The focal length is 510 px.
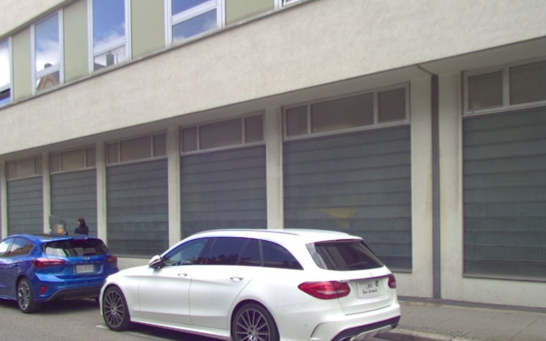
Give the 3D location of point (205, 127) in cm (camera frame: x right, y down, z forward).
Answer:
(-176, -107, 1335)

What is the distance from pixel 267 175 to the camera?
1139 centimetres

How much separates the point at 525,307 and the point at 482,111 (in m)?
3.14

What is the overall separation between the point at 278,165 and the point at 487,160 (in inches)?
168

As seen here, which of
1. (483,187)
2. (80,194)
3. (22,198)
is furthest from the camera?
(22,198)

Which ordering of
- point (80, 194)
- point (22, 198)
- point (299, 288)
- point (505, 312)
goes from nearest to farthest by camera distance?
point (299, 288)
point (505, 312)
point (80, 194)
point (22, 198)

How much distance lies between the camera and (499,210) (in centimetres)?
857

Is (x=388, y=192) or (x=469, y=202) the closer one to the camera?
(x=469, y=202)

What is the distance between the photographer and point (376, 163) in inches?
390

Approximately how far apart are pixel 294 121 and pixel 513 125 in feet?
15.1

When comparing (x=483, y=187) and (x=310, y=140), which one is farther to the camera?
(x=310, y=140)

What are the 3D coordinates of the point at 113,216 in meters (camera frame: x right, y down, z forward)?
(-4.80, 1.33, 15.20)

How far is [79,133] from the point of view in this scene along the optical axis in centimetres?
1468

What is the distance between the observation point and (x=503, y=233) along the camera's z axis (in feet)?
27.7

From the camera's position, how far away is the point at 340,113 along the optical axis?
12148mm

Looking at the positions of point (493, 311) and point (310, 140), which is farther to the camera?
point (310, 140)

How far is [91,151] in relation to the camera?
52.4 feet

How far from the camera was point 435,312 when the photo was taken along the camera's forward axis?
7.83m

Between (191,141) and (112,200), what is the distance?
3491 millimetres

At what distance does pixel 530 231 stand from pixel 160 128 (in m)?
9.07

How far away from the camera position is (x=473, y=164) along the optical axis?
8839mm

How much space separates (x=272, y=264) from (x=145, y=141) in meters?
10.2

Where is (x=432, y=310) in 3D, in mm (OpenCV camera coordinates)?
(2454, 2113, 7868)
